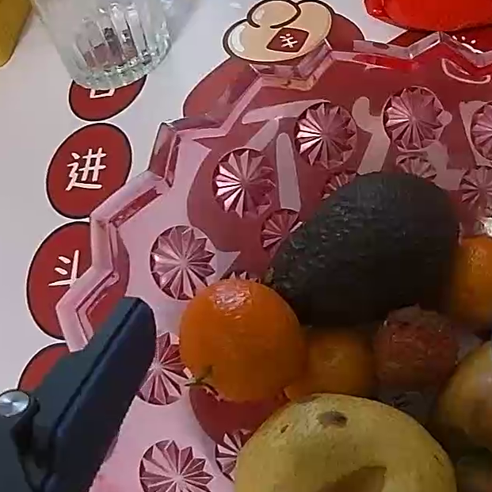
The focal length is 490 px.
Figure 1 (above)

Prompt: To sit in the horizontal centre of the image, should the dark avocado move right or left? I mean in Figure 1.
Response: left

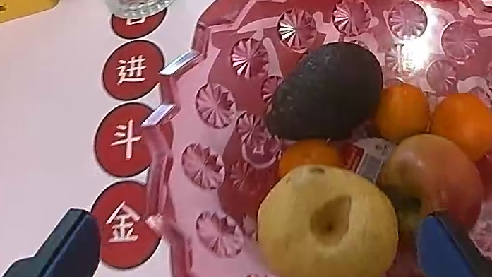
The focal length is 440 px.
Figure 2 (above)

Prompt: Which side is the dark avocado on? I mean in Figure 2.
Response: right

